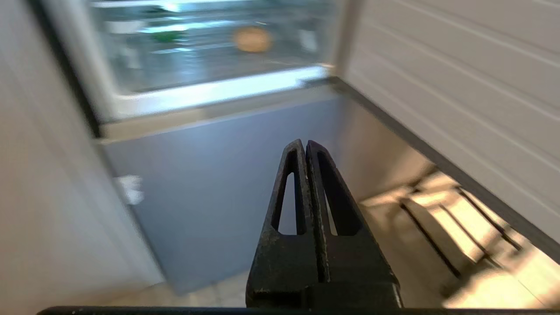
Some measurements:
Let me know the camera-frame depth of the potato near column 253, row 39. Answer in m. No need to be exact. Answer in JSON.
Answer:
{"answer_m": 0.63}
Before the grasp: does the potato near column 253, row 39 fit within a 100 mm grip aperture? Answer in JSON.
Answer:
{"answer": true}
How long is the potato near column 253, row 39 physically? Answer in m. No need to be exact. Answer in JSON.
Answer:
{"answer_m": 0.09}
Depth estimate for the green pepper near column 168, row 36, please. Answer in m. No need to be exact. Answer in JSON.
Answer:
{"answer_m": 0.55}
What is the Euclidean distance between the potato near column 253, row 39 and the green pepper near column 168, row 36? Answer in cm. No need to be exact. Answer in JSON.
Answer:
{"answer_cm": 18}
